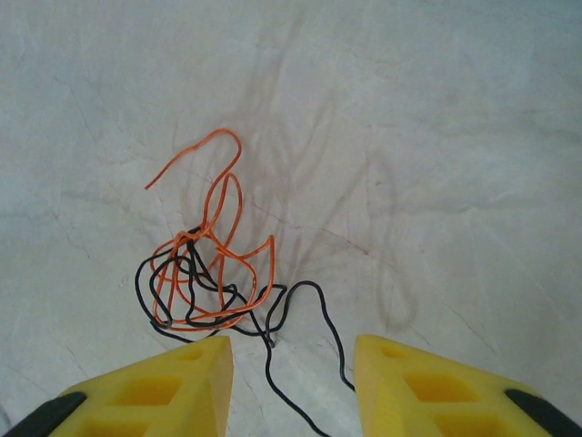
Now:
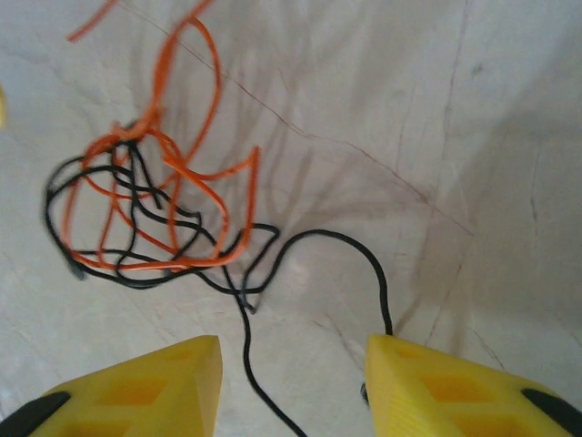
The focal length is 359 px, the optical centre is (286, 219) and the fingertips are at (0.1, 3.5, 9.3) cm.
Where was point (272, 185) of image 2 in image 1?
[279, 259]
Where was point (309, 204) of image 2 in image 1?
[302, 267]
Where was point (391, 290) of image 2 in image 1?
[358, 311]
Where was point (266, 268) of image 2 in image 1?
[280, 312]
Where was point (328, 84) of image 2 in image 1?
[304, 198]
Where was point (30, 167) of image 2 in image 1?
[99, 275]
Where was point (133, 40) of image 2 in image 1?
[182, 184]
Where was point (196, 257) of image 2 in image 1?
[236, 307]
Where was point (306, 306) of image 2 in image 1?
[309, 334]
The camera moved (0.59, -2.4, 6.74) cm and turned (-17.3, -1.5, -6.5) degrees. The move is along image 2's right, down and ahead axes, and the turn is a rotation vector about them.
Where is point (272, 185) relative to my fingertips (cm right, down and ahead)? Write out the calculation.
Same point in image 1: (279, 259)
Lens distortion: small
Corrected for the turn = (279, 259) rotated by (17.3, 1.5, 6.5) degrees = (290, 149)
Parallax in y = 149 − 185 = -36 px
Pixels from centre = 149 − 219 = -70 px
Depth = (focal length × move down − pixels from centre × move ahead) / parallax = (359 × (-2.4) − (-70) × 6.74) / (-36) = (-861.6 − (-471.8)) / (-36) = -389.8 / (-36) = 10.8 cm
Right of the camera = (x − centre x) × depth / focal length = (272 − 286) × 10.8 / 359 = -0.4 cm
Down from the camera = (y − centre y) × depth / focal length = (185 − 219) × 10.8 / 359 = -1.0 cm
Offset = (right, down, depth) − fingertips = (-0.4, -1.0, 10.8) − (0.1, 3.5, 9.3) = (-0.5, -4.5, 1.5) cm
Would the fingertips close on that exact spot? no
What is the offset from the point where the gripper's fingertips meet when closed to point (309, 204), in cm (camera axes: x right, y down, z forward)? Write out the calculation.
Same point in image 1: (302, 267)
Lens distortion: small
Corrected for the turn = (302, 267) rotated by (17.3, 1.5, 6.5) degrees = (312, 160)
Parallax in y = 160 − 204 = -44 px
Pixels from centre = 160 − 219 = -59 px
Depth = (focal length × move down − pixels from centre × move ahead) / parallax = (359 × (-2.4) − (-59) × 6.74) / (-44) = (-861.6 − (-397.66)) / (-44) = -463.94 / (-44) = 10.5 cm
Right of the camera = (x − centre x) × depth / focal length = (309 − 286) × 10.5 / 359 = 0.7 cm
Down from the camera = (y − centre y) × depth / focal length = (204 − 219) × 10.5 / 359 = -0.4 cm
Offset = (right, down, depth) − fingertips = (0.7, -0.4, 10.5) − (0.1, 3.5, 9.3) = (0.6, -3.9, 1.2) cm
Would the fingertips close on that exact spot? no
